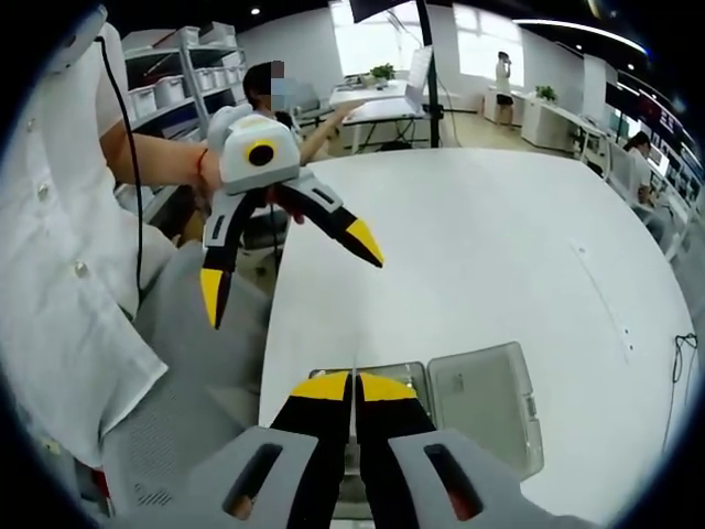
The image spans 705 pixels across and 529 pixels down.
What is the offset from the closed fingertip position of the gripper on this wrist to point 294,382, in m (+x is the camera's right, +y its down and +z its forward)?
(-0.075, 0.076, 0.128)

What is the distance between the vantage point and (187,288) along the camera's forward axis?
0.769 feet

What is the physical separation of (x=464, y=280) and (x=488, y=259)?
0.213 feet

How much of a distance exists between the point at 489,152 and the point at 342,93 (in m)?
2.281

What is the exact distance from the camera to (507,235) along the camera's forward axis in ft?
1.163

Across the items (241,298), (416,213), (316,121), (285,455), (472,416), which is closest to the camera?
(285,455)

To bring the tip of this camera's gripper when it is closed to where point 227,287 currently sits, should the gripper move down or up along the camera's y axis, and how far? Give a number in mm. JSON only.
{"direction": "up", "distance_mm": 47}

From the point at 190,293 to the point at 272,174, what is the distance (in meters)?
0.177

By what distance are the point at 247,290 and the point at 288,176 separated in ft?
0.597

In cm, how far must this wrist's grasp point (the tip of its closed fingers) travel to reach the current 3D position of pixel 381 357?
14.6

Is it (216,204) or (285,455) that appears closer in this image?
(285,455)

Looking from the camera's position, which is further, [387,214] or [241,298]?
[387,214]

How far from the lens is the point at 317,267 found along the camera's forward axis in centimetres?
37.3

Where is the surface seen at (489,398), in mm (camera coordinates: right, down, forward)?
(141, 133, 183)

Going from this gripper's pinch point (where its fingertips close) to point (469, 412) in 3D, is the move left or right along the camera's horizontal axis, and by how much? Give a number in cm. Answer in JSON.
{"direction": "right", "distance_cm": 11.2}

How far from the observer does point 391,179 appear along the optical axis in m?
0.525

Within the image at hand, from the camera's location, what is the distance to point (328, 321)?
0.305 metres

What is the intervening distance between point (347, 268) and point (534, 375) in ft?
1.027

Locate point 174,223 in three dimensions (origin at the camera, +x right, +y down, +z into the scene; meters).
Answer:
(-1.140, -0.297, 1.151)

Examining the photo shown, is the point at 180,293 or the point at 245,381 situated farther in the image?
the point at 245,381

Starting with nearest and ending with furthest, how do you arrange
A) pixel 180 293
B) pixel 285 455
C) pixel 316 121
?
pixel 285 455 → pixel 180 293 → pixel 316 121

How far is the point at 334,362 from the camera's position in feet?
0.874

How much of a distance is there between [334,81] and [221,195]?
4463mm

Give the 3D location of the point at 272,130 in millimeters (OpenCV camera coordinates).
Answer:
(-66, -115, 160)

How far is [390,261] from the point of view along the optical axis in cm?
35.7

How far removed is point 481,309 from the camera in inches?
10.90

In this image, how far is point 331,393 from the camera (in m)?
0.082
